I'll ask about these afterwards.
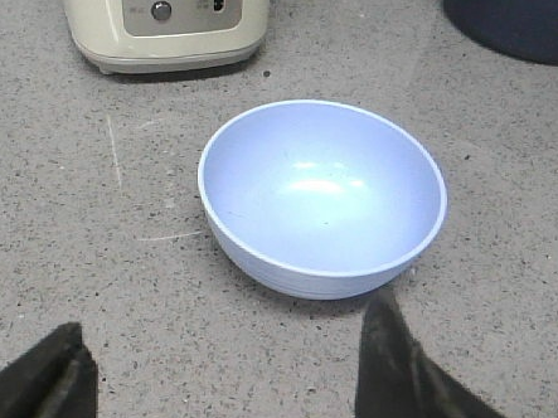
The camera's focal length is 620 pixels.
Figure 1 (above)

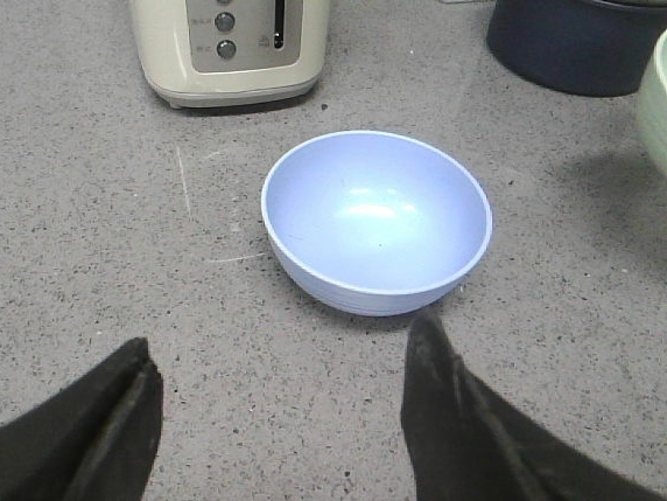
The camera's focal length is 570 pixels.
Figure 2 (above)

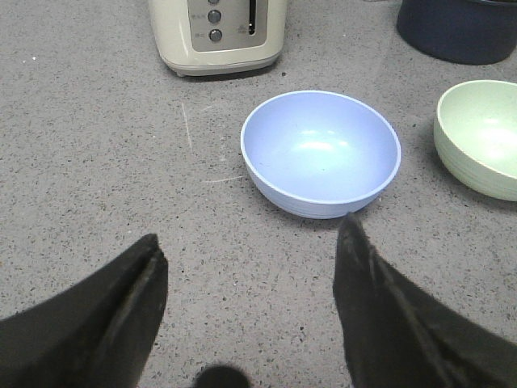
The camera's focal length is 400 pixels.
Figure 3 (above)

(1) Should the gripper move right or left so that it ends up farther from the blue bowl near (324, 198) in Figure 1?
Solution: left
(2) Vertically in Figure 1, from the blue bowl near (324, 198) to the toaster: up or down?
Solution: up
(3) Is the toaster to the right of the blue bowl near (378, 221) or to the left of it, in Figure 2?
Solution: left
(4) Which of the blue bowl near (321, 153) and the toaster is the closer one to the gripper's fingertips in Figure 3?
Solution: blue bowl
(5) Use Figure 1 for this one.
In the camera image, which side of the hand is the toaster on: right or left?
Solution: left
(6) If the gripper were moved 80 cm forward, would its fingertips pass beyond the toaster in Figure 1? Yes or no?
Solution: Yes
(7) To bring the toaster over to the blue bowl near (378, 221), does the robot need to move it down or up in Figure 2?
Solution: down
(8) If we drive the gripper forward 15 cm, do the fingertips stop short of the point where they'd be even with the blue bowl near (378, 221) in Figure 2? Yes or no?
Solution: Yes
